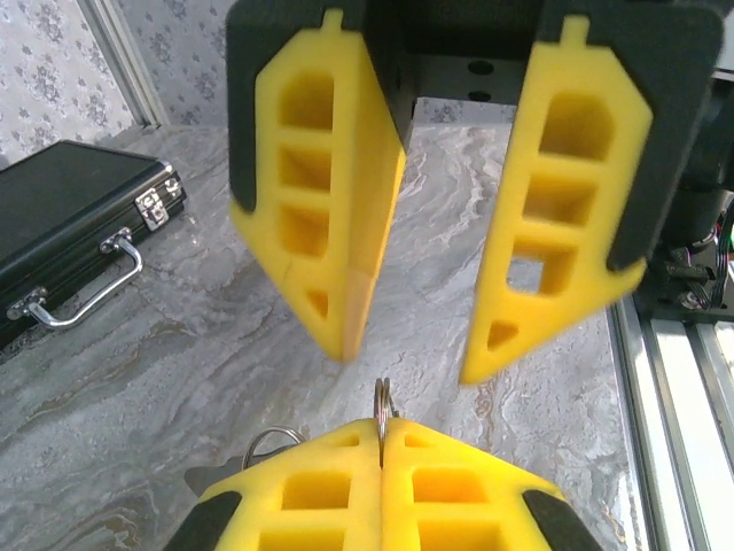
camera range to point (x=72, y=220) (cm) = 42
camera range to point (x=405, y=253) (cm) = 42
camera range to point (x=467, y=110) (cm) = 63
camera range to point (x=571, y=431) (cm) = 28
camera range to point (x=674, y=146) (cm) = 7
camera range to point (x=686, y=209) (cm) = 34
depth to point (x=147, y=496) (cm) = 28
